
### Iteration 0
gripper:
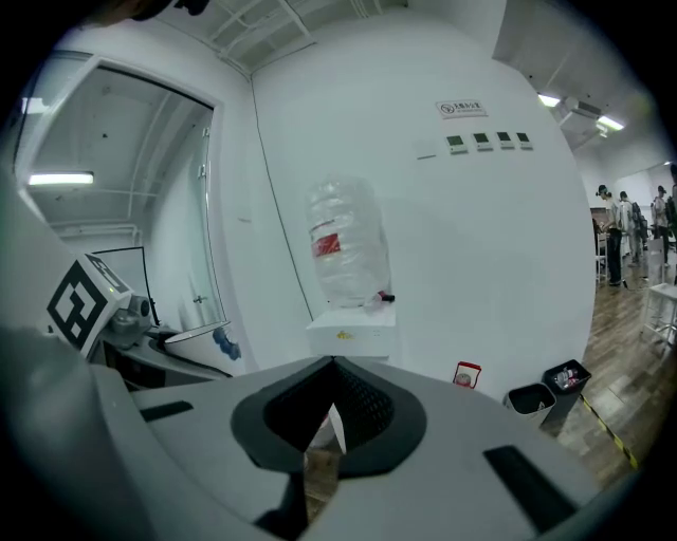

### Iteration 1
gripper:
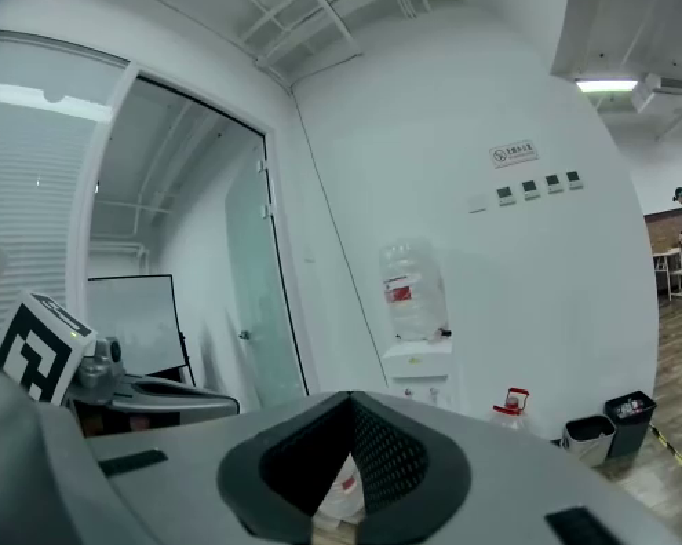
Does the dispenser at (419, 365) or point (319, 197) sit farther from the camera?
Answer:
Point (319, 197)
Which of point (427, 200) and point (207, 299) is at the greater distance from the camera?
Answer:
Point (207, 299)
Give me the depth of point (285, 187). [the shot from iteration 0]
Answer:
767 mm
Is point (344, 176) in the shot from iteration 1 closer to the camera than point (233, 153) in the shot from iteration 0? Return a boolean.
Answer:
False
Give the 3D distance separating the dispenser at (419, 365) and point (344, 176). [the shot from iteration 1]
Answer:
1115 mm
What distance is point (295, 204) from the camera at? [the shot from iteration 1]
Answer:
1274 mm
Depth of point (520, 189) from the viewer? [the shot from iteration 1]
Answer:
775 mm
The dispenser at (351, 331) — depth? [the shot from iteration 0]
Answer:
449 mm
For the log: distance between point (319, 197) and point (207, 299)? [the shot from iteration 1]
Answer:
1604 mm
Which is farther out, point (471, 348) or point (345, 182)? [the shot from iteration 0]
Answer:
Point (471, 348)
